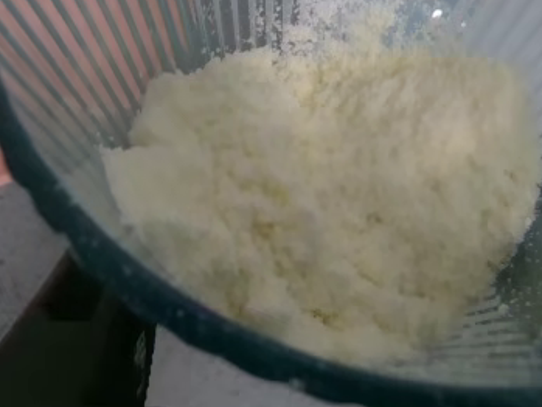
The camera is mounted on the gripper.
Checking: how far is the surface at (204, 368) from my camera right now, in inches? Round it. It's about 11 inches away.
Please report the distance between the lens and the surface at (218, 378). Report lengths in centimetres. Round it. Depth: 29 centimetres.
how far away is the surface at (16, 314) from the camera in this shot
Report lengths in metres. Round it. I'd say 0.23 metres.
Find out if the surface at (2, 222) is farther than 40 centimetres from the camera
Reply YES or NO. NO
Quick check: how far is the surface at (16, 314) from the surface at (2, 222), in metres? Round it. Roughly 0.04 metres.
